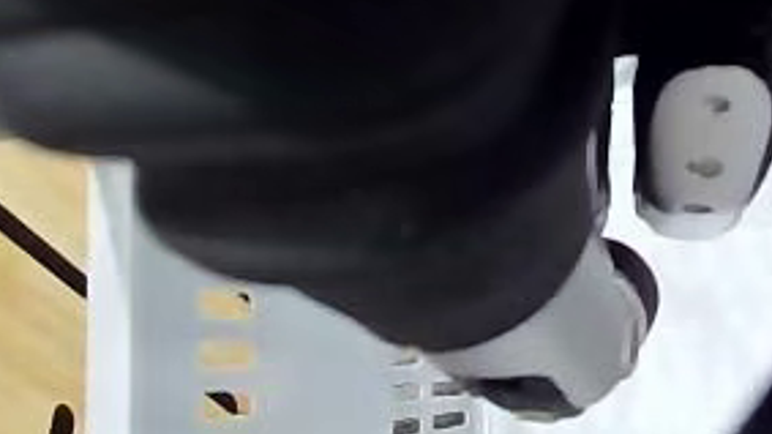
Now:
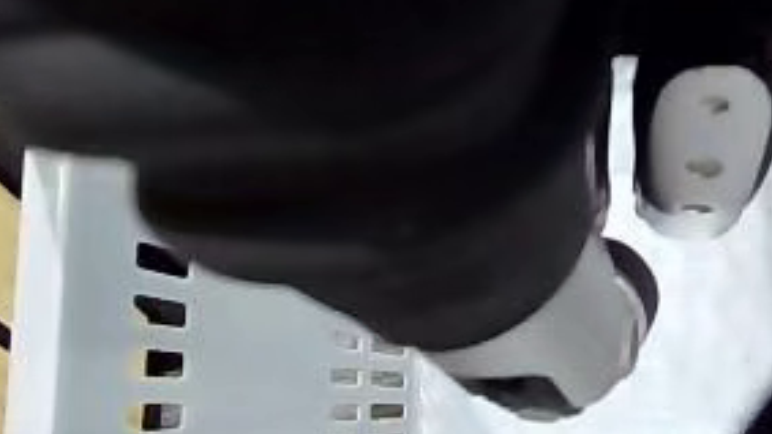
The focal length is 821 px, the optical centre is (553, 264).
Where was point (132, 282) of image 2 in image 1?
hidden
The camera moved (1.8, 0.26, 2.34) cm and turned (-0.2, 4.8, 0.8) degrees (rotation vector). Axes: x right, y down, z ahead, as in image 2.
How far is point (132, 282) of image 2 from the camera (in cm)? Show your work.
Same point in image 1: hidden, so can't triangulate
Estimated depth ≈ 21.7 cm
